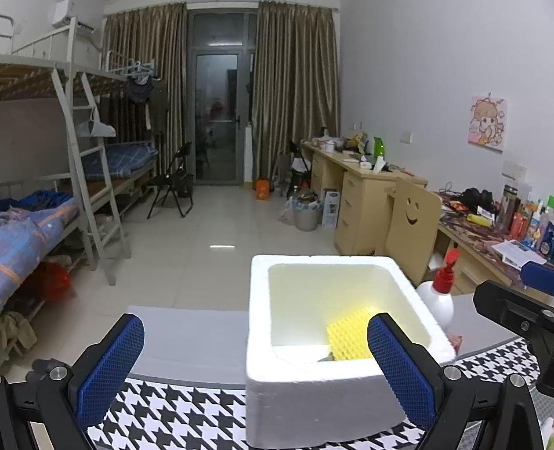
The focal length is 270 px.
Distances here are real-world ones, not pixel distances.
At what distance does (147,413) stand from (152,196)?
3.369 metres

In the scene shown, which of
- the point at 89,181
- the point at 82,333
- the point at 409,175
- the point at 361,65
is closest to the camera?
the point at 82,333

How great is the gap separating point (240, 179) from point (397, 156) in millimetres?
2302

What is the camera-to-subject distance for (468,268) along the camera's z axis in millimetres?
808

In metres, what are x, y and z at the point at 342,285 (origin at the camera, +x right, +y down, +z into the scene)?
(0.081, 0.073, 0.320)

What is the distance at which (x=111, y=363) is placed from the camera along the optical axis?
0.230 ft

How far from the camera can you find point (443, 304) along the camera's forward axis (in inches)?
10.92

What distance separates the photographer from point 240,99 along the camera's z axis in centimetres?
343.9

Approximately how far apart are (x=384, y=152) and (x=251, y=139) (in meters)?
1.861

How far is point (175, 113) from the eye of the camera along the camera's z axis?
320.7 cm

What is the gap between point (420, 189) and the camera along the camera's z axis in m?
1.064

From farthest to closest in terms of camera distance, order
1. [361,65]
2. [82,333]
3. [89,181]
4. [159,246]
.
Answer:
[361,65] → [89,181] → [159,246] → [82,333]

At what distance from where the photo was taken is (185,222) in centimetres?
260.0

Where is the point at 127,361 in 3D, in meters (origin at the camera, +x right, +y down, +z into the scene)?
(-0.056, 0.052, 0.082)

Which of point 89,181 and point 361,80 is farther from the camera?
point 361,80

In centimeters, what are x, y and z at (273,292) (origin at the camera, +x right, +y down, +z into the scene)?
(-0.4, 7.9, 30.9)

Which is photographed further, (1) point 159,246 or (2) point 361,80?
(2) point 361,80

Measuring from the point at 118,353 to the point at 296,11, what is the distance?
4.118 m

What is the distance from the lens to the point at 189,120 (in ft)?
11.214

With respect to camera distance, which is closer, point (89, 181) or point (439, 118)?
point (439, 118)

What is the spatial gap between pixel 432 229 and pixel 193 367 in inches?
40.64

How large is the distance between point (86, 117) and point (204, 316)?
1814 mm

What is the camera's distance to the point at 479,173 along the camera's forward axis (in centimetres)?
126.9
